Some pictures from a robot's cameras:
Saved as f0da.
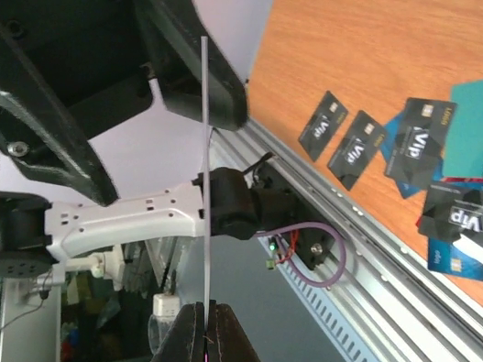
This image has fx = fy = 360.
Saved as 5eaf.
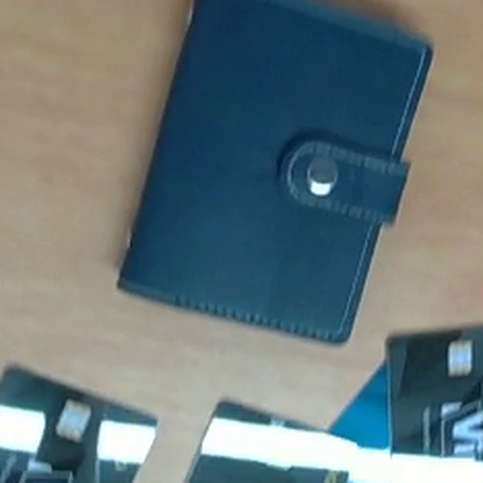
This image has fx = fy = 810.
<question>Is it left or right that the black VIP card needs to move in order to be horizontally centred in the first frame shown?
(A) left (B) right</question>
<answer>(A)</answer>
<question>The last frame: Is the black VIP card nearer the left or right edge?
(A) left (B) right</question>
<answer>(A)</answer>
